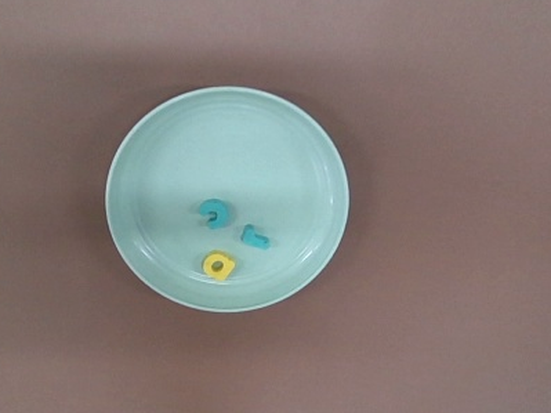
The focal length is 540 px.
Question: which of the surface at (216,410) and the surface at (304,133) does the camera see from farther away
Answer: The surface at (216,410)

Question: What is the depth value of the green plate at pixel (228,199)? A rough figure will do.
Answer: About 46 centimetres

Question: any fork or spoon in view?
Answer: No, there's no fork or spoon in view.

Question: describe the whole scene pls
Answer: A round, pale green dish with a raised rim sits on a plain brownish surface. Inside it, toward the lower part, are three small letter-like pieces, two teal and one yellow. Nothing else is on the surface around it.

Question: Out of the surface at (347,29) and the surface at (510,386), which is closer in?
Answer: The surface at (347,29)

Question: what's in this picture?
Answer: A pale green round dish on a brownish surface, holding two teal pieces and one yellow piece that look like small letters.

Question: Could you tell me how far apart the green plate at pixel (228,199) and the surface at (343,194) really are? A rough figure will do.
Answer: About 10 centimetres

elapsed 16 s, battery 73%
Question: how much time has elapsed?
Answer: 16 s

